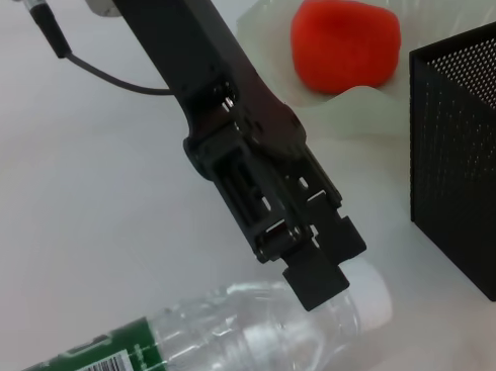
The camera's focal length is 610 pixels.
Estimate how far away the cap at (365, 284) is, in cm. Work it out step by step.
Real size: about 3.1 cm
Opposite edges: (356, 257), (380, 325)
Apparent size = sqrt((380 - 356)^2 + (325 - 257)^2) = 72 px
Depth = focal length * real size / apparent size = 610 * 3.1 / 72 = 26.3 cm
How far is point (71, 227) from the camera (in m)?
0.374
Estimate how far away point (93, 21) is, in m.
0.617
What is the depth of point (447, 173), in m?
0.295
